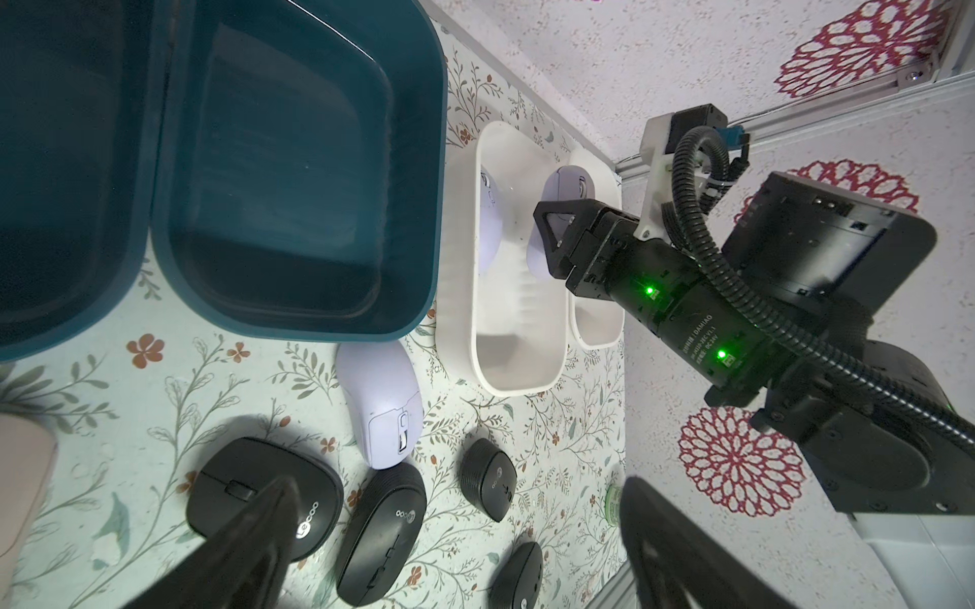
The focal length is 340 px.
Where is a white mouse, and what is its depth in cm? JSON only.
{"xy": [374, 369], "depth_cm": 26.2}
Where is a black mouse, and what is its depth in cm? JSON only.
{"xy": [391, 508], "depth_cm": 26.7}
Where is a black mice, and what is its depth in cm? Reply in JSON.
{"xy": [489, 476], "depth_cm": 34.8}
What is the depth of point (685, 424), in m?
0.665
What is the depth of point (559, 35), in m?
0.436
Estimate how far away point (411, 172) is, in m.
0.299
